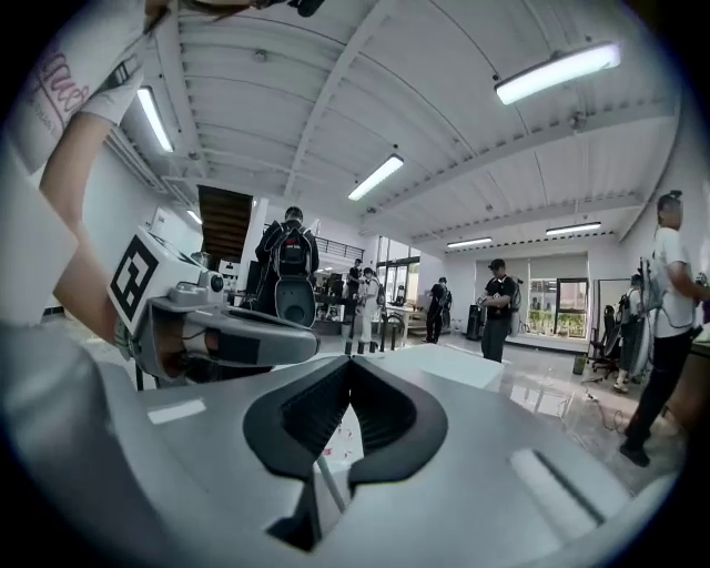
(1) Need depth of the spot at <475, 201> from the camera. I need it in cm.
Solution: 250.6
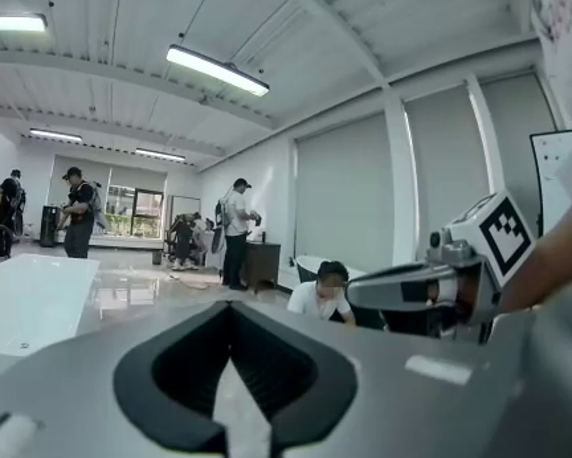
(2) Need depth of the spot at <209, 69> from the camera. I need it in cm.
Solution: 148.5
